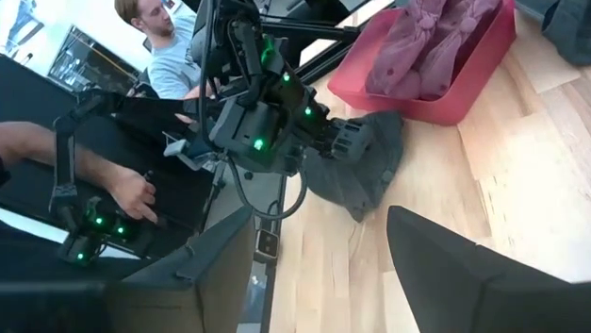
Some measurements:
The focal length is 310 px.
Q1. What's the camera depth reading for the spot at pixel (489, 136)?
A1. About 15.2 inches

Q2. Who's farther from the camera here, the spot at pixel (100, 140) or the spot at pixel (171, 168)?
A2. The spot at pixel (171, 168)

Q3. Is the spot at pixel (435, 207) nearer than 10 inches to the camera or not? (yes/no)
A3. No

